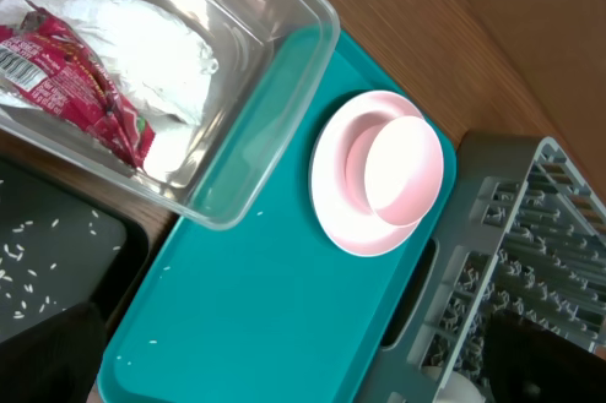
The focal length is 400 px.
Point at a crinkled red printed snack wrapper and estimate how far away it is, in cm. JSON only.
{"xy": [37, 55], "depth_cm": 24.1}
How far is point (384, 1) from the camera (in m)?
0.453
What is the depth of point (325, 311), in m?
0.456
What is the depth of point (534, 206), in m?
0.627
